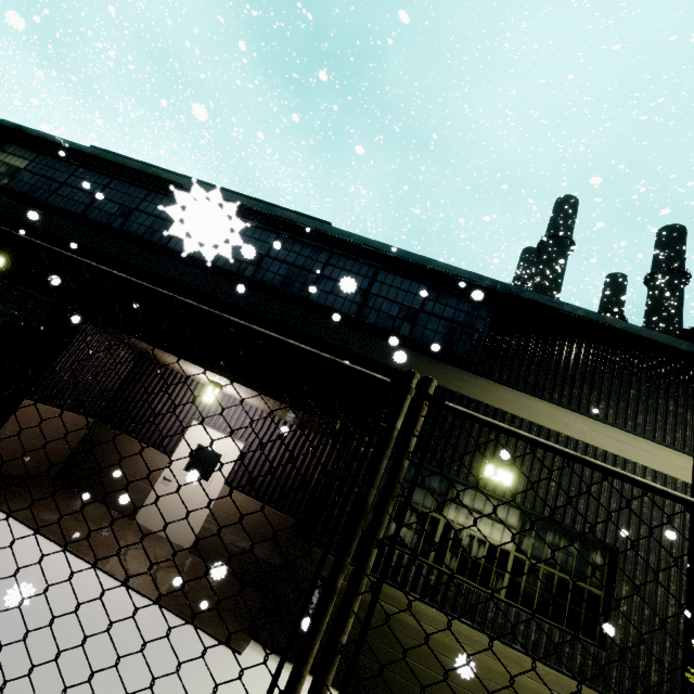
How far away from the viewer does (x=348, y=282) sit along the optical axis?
2.99 metres

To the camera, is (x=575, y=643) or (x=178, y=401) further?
(x=178, y=401)

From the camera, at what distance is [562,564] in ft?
18.8

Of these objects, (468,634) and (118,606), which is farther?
(468,634)

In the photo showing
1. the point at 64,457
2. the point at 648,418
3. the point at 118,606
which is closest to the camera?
the point at 118,606

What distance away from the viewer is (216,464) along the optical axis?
27.3 feet

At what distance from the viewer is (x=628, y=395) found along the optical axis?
6.66 meters

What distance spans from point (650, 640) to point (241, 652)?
604cm

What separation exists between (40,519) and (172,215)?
7851mm

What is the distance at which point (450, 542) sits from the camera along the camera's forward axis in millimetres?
5895

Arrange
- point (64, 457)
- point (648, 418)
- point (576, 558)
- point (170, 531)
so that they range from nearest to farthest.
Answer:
point (576, 558)
point (648, 418)
point (170, 531)
point (64, 457)

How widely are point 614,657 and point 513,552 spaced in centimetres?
177

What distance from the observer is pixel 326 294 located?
25.9 ft

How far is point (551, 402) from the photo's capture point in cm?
660

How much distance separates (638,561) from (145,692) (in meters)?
7.05

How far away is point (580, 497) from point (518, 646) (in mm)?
2521

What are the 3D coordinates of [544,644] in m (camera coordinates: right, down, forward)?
(2.97, 4.47, 5.21)

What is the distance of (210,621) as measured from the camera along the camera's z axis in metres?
5.27

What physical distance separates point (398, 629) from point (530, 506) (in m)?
2.91

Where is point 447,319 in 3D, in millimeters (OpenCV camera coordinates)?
(2185, -602, 7559)

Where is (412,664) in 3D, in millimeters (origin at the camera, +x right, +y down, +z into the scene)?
(976, 4720, 5164)

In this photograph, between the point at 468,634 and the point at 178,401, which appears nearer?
the point at 468,634

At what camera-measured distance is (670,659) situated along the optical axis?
5105 millimetres
